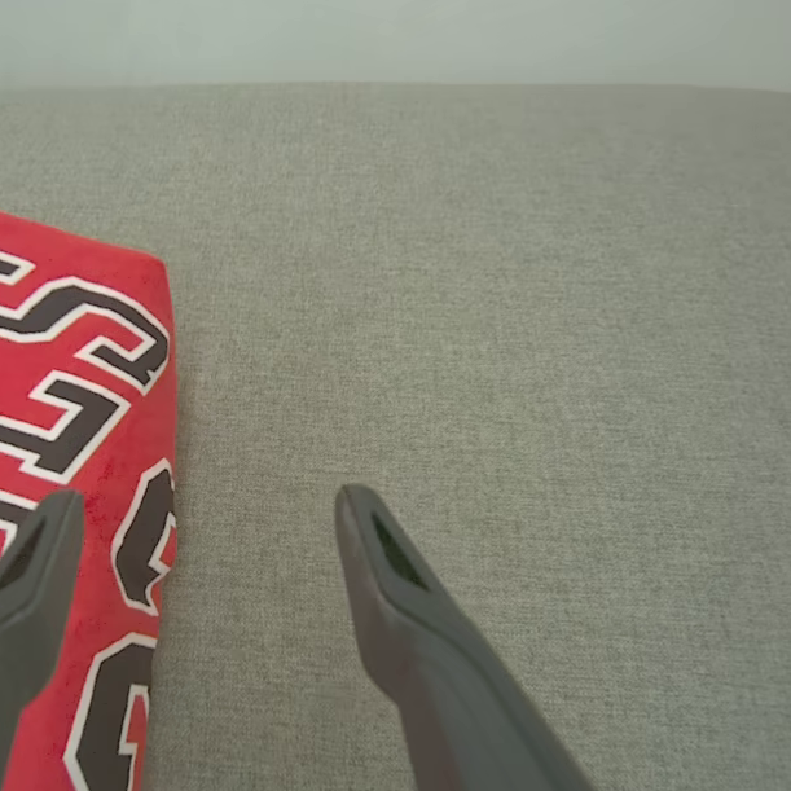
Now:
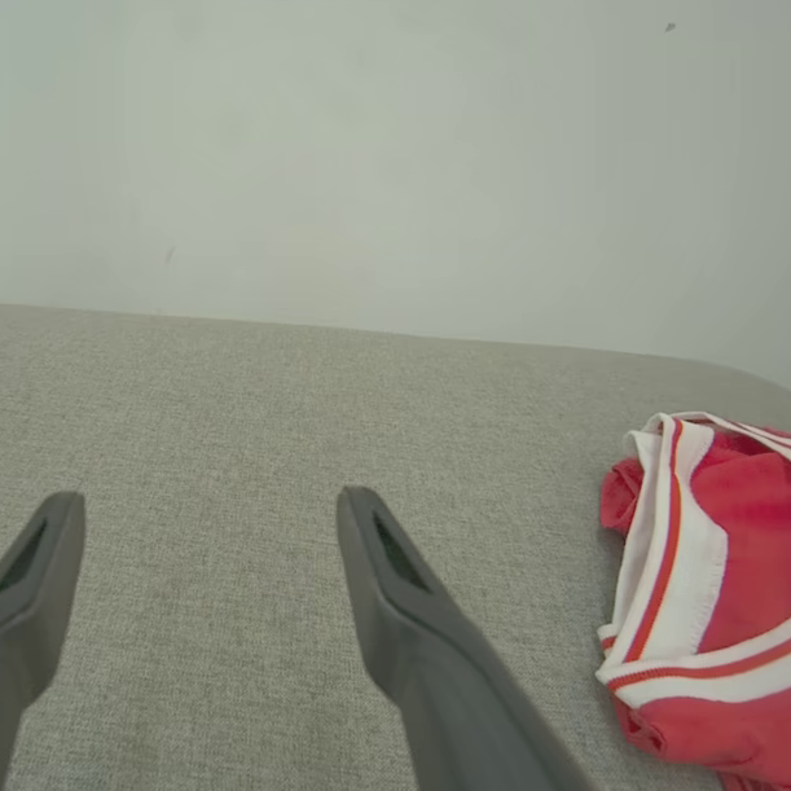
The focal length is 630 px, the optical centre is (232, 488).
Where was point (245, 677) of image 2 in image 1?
[244, 659]
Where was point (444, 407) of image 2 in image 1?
[490, 230]
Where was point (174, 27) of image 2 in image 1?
out of view
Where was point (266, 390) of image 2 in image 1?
[261, 226]
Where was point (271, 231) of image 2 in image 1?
out of view
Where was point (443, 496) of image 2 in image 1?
[478, 386]
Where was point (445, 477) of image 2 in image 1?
[484, 353]
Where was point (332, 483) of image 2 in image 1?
[342, 379]
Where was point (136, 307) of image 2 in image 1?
[101, 58]
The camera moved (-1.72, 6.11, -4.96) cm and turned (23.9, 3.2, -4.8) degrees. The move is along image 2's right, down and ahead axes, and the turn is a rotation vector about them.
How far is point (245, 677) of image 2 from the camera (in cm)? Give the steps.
Same point in image 1: (244, 659)
Lens distortion: small
With the camera's turn undone = (244, 659) rotated by (-23.9, -3.2, 4.8) degrees = (176, 999)
Parallax in y = 999 - 677 = 322 px
Pixels from centre = 999 - 488 = 511 px
Depth = (focal length * move down - pixels from centre * move ahead) / parallax = (630 * 6.11 - 511 * (-4.96)) / 322 = (3849.3 - (-2534.56)) / 322 = 6383.86 / 322 = 19.8 cm
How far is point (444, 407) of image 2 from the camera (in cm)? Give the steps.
Same point in image 1: (490, 230)
Lens distortion: small
With the camera's turn undone = (490, 230) rotated by (-23.9, -3.2, 4.8) degrees = (442, 527)
Parallax in y = 527 - 407 = 120 px
Pixels from centre = 527 - 488 = 39 px
Depth = (focal length * move down - pixels from centre * move ahead) / parallax = (630 * 6.11 - 39 * (-4.96)) / 120 = (3849.3 - (-193.44)) / 120 = 4042.74 / 120 = 33.7 cm
